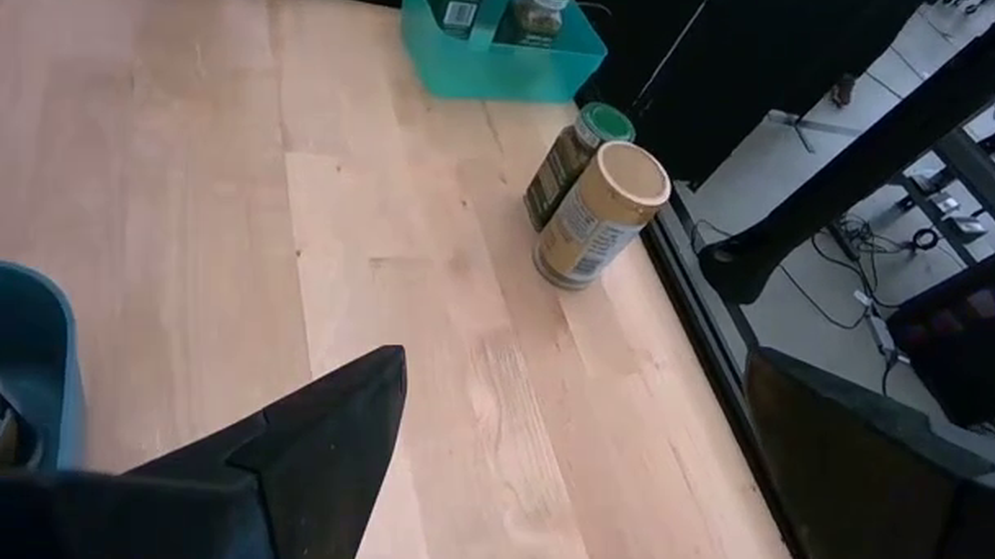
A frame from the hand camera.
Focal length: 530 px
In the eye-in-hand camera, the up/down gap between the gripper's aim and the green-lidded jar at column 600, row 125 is 2 centimetres up.
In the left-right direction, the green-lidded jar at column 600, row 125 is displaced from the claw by 4 centimetres right.
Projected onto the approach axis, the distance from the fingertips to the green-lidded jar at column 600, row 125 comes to 30 centimetres.
